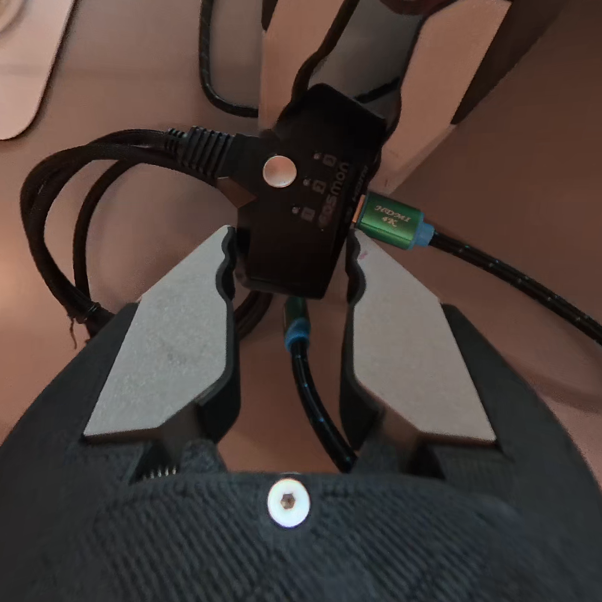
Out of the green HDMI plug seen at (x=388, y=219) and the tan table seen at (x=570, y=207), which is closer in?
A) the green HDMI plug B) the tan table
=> A
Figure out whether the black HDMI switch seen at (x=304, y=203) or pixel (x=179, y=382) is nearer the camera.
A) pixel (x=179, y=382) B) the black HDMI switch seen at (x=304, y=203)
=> A
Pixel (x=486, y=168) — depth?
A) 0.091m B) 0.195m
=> B
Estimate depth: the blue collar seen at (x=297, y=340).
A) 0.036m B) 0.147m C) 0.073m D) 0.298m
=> B
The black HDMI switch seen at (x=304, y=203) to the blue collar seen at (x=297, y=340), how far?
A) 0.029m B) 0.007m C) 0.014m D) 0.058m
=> D
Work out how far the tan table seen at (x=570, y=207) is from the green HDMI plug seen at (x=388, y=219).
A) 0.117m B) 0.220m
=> A
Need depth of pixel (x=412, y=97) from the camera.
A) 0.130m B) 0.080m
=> A
